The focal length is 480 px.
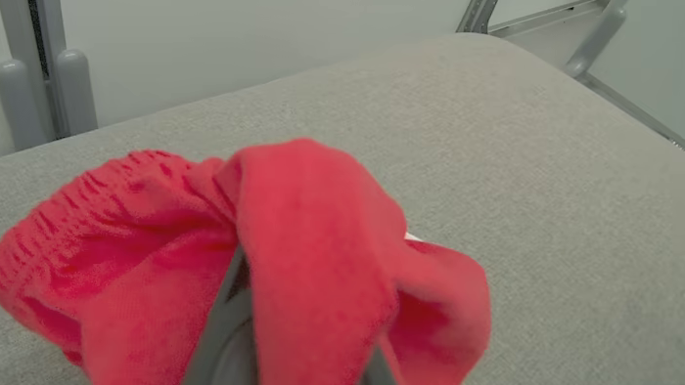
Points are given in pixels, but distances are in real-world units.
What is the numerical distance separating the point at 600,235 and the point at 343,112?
22.0 centimetres

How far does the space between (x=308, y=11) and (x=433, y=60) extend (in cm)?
34.1

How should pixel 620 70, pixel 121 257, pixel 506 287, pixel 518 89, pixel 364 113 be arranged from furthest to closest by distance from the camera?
pixel 620 70 → pixel 518 89 → pixel 364 113 → pixel 506 287 → pixel 121 257

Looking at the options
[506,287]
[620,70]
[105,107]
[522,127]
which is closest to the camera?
[506,287]

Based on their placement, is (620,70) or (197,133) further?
(620,70)

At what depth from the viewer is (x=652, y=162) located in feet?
1.622

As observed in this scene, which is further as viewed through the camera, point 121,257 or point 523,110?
point 523,110

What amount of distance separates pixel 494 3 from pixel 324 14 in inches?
21.74

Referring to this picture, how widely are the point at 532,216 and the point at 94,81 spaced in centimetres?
56.0

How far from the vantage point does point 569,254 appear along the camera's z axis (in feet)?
1.192

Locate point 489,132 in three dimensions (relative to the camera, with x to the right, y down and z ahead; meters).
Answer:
(0.132, -0.054, 0.449)

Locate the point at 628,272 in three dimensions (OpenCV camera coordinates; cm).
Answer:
(20.6, 5.7, 37.0)

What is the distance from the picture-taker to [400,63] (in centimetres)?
51.4

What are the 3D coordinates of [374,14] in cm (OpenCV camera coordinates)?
(6.1, -34.2, 91.9)

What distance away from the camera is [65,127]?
24.57 inches

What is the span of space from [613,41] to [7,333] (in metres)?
1.194

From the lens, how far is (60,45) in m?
0.547

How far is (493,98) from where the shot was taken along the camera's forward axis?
0.500m

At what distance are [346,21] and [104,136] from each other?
64.3 centimetres

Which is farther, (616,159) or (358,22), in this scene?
(358,22)

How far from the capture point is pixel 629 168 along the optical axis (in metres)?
0.475

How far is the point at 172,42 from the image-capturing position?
0.656 metres

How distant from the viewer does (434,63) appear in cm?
53.2
